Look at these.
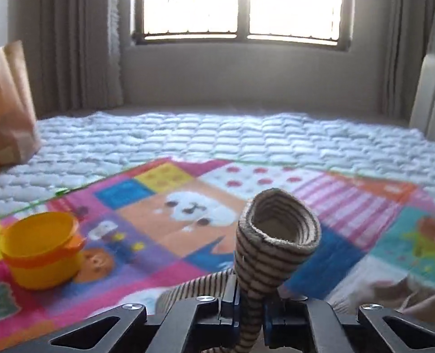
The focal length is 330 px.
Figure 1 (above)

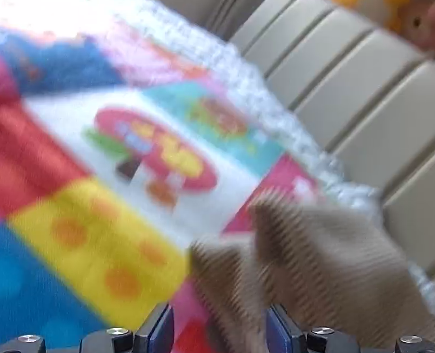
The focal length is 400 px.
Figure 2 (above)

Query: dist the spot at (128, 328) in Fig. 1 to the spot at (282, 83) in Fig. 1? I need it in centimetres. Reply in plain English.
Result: roughly 206.5 cm
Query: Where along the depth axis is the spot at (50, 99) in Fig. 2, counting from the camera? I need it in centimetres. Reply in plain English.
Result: Somewhere near 32.5 cm.
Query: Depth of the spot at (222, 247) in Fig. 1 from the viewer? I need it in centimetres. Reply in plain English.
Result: Its depth is about 47.4 cm.
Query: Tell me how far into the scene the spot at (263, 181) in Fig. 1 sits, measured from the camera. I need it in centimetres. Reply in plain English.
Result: About 68.4 cm from the camera.
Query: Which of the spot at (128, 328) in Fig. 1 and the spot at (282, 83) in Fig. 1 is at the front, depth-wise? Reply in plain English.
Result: The spot at (128, 328) in Fig. 1, it seems.
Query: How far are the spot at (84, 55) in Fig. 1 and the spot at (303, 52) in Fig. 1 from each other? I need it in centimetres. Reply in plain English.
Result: 134.8 cm
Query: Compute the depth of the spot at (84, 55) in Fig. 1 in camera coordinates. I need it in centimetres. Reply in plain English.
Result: Close to 189.6 cm.
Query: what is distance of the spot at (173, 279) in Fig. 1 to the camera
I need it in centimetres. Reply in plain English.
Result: 40.8 cm or so.
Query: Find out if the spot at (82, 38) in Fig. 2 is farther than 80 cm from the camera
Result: No.
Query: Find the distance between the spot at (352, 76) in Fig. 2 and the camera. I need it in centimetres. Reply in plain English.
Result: Looks like 89.7 cm.
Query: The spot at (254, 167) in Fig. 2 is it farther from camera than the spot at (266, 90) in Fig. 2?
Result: No.
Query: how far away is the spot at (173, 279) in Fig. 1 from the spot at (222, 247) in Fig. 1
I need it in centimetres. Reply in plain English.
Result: The distance is about 9.5 cm.
